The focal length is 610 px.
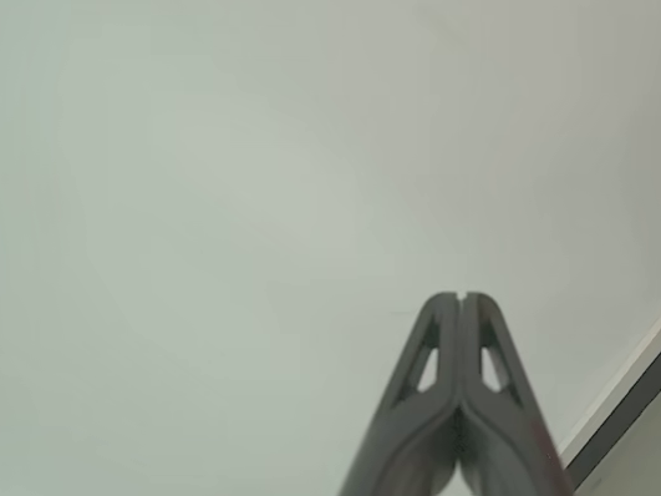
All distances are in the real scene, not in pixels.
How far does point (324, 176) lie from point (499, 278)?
233 mm

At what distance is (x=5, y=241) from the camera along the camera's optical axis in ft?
2.497

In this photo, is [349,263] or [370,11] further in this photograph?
[349,263]

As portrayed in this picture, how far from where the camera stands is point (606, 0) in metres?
0.540

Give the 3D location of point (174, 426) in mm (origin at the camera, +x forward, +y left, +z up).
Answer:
(869, 206, -241)

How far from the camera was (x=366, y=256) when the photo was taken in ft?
2.322

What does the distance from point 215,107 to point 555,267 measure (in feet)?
1.336

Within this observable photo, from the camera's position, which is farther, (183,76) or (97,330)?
(97,330)

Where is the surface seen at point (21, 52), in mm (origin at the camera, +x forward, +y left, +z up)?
(655, 290, 186)

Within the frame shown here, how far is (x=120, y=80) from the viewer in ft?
2.144

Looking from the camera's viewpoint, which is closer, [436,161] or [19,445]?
[436,161]

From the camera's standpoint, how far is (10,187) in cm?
72.8

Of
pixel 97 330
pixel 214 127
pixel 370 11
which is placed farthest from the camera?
pixel 97 330

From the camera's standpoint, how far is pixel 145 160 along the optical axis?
0.690 meters

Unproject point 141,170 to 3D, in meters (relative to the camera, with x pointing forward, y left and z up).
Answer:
(0.696, 0.194, 0.081)

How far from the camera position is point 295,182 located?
67.7 centimetres

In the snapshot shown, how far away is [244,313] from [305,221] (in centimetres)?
14.9

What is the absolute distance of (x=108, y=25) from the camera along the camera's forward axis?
62.9 cm

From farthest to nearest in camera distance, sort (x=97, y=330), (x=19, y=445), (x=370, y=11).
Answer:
(x=19, y=445), (x=97, y=330), (x=370, y=11)

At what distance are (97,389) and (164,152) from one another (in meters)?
0.352

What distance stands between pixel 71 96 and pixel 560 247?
53.3cm

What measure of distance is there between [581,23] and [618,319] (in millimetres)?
360

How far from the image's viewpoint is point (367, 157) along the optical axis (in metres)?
0.652
